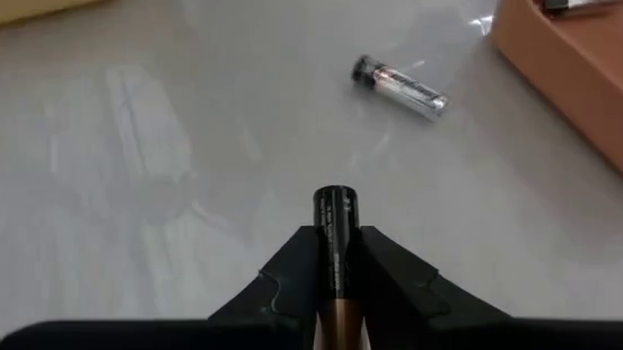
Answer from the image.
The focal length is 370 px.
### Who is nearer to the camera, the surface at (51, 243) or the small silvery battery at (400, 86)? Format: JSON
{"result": "surface at (51, 243)"}

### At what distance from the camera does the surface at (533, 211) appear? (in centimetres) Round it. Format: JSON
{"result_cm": 17}

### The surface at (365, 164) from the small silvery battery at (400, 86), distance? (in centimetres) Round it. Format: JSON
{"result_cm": 5}

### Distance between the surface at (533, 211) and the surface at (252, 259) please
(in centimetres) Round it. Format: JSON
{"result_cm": 13}

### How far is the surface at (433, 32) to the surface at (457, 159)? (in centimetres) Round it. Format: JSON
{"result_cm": 8}

